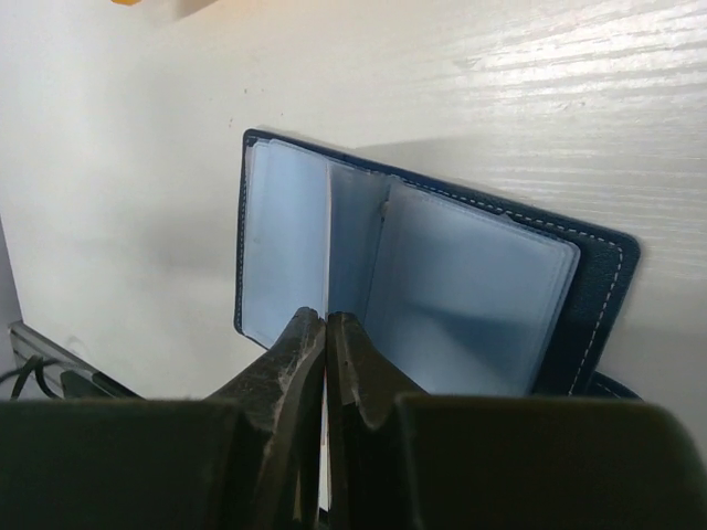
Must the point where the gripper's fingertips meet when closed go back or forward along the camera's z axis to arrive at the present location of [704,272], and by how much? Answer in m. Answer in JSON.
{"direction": "back", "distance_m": 0.028}

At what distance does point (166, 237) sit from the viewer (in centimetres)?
28.9

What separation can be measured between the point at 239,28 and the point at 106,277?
239mm

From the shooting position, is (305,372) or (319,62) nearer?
(305,372)

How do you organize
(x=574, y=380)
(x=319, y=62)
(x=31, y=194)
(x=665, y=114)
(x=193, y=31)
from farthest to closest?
(x=31, y=194)
(x=193, y=31)
(x=319, y=62)
(x=574, y=380)
(x=665, y=114)

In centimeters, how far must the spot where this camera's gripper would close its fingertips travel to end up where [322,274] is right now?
4.7

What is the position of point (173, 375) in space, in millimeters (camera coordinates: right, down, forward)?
(-124, 77, 324)

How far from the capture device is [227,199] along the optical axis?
24.0 centimetres

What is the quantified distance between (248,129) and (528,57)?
0.128 m

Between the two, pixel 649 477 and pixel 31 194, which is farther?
pixel 31 194

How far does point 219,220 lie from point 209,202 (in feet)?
0.039

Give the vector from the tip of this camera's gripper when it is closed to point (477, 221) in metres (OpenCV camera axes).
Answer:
(0.048, -0.031, 0.002)

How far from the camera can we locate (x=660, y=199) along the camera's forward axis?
0.124m

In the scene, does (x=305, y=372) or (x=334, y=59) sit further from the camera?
(x=334, y=59)

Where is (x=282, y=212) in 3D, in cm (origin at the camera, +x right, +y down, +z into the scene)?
(-3.1, -2.2, 20.3)

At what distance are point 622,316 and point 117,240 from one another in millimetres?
317

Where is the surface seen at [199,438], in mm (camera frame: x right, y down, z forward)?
(-12, 13, 36)

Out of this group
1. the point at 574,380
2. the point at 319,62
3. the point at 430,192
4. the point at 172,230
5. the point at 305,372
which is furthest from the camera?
the point at 172,230

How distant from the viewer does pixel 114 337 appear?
1.240 feet

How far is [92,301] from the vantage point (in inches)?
15.50

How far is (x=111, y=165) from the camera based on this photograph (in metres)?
0.316

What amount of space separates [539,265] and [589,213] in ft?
0.064

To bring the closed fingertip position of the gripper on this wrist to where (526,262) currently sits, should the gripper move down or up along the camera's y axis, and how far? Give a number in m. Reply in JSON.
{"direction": "up", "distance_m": 0.018}

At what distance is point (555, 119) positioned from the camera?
13.5 centimetres

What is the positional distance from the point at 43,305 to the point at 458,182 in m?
0.503

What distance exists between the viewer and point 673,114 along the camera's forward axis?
0.118 m

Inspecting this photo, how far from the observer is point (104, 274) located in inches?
14.32
